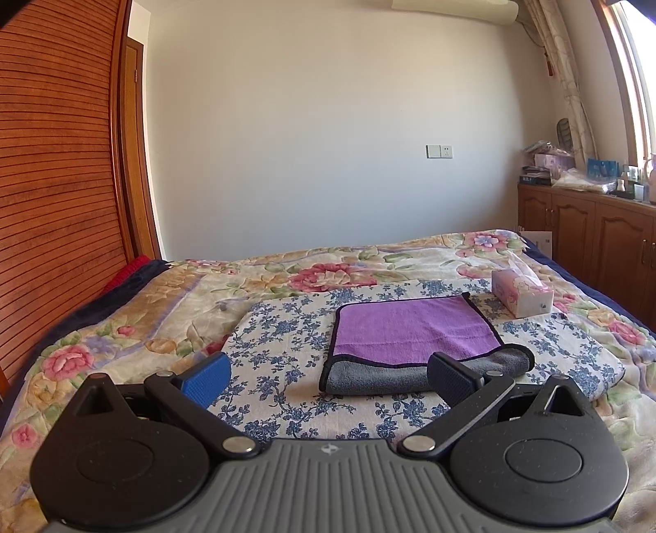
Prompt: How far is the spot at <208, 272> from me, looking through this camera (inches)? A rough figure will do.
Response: 40 inches

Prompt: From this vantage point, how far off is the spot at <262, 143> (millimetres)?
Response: 1730 millimetres

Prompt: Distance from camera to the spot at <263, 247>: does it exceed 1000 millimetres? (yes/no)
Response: Yes

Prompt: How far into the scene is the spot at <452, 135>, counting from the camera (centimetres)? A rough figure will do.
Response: 168 centimetres

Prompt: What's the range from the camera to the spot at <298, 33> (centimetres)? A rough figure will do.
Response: 147 centimetres

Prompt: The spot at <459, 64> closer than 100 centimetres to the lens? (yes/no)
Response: No

